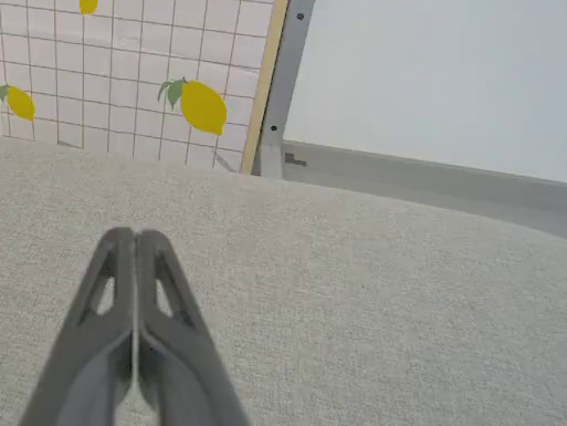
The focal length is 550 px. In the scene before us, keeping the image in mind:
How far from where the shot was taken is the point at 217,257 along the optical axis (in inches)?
14.11

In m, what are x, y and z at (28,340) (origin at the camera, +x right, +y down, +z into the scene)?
(-0.128, 0.067, 0.262)

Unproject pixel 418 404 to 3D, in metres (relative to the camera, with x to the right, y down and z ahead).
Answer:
(0.064, 0.095, 0.306)

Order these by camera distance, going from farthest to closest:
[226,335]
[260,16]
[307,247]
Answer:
[260,16] > [307,247] > [226,335]

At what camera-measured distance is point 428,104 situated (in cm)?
111.9

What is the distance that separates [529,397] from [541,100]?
89.4 centimetres

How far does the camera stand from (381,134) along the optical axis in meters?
1.153

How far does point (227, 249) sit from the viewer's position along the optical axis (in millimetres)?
368

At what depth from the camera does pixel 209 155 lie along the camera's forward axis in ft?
3.176

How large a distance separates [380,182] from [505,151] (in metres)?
0.221

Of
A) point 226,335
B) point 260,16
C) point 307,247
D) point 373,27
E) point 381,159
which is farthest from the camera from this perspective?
point 381,159

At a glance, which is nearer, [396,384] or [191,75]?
[396,384]

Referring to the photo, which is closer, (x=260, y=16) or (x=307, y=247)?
(x=307, y=247)

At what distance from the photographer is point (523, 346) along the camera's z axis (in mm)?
370

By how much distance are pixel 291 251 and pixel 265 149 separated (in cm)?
70.3

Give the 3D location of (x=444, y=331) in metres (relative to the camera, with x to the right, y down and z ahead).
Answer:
(0.089, 0.068, 0.359)

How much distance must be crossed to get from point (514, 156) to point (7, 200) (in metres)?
1.035

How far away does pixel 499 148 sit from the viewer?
46.20 inches

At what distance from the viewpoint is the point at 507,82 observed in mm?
1097

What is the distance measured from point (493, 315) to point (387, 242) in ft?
0.257

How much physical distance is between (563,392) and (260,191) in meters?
0.221

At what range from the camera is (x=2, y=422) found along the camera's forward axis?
22.5 cm

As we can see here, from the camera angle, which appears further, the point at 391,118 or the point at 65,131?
the point at 391,118
